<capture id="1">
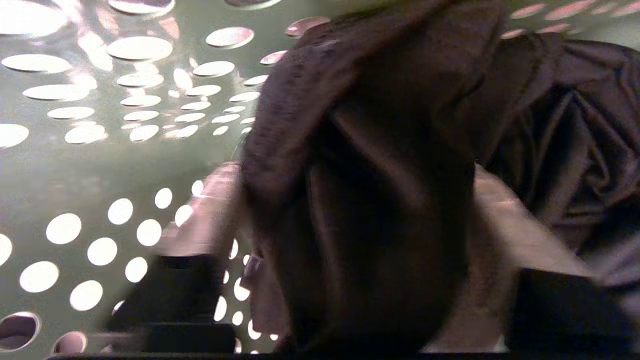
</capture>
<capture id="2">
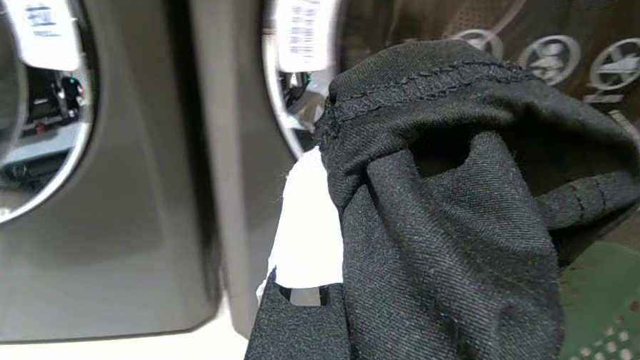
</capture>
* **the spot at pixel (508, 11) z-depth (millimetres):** 413
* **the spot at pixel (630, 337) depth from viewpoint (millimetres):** 626
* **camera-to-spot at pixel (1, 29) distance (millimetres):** 413
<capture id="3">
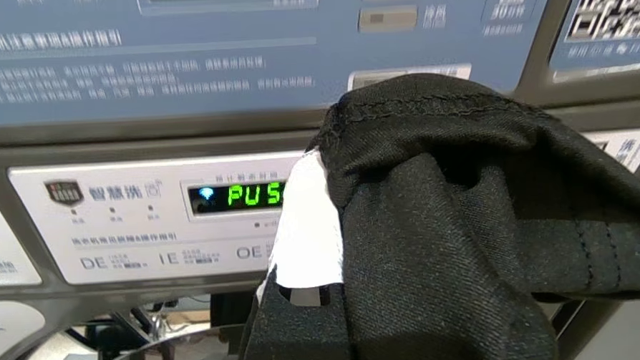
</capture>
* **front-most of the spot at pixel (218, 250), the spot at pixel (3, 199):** spot at pixel (3, 199)
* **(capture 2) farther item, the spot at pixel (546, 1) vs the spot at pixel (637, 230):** spot at pixel (637, 230)
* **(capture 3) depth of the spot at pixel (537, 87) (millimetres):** 268
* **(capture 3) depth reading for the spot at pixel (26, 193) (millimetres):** 260
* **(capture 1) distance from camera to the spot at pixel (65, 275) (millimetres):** 164
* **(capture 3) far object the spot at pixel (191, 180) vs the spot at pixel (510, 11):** spot at pixel (191, 180)
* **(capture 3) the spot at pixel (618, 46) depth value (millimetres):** 261
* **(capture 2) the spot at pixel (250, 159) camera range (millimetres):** 508
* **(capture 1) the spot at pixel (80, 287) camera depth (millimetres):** 168
